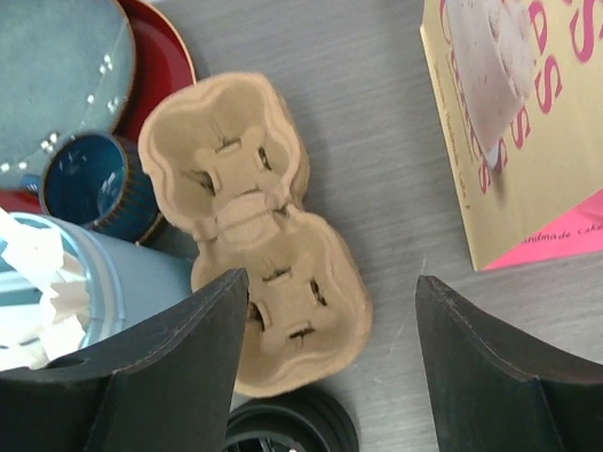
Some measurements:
| the paper bag @ (563, 61) vs the red plate @ (165, 69) nearest fingers | The paper bag |
| jaw tips to the blue plate @ (53, 46) forward along the tool axis | 32.3 centimetres |
| the dark blue mug @ (96, 187) forward separation from fingertips along the approach axis | 18.5 centimetres |
| lateral move to align with the blue plate @ (53, 46) | Left by 27.0 centimetres |
| the dark blue mug @ (96, 187) left/right of gripper | Left |
